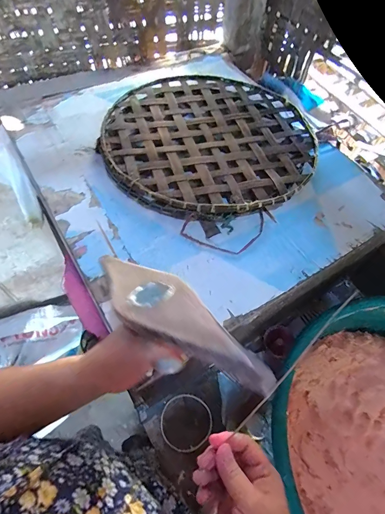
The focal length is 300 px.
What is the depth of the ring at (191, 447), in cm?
53.7
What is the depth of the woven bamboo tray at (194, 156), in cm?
56.5
